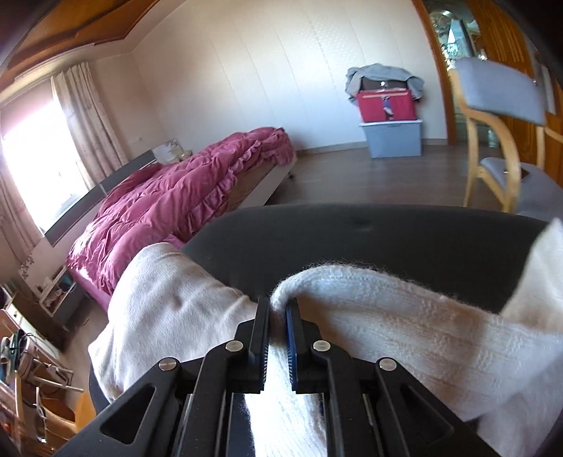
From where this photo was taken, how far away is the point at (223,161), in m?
I'd estimate 1.037 meters.
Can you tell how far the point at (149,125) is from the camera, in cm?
I'd say 240.4 centimeters.
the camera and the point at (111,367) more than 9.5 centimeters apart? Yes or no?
Yes.
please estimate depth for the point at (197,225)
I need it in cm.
I'd say 85.4 centimeters.
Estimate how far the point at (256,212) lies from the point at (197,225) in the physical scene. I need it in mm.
Roughly 510 millimeters in a straight line.
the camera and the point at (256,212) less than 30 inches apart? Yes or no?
Yes.
